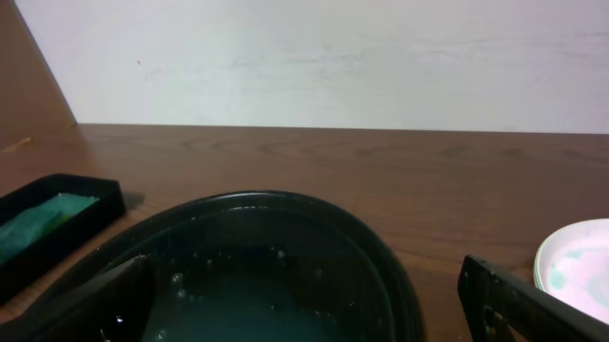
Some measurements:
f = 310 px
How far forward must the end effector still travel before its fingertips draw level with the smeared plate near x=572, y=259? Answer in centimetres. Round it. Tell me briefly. Roughly 15 centimeters.
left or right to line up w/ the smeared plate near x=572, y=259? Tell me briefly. Right for the smeared plate near x=572, y=259.
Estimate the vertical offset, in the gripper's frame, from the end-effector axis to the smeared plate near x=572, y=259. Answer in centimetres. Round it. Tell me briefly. It's 12 centimeters down in the gripper's frame.
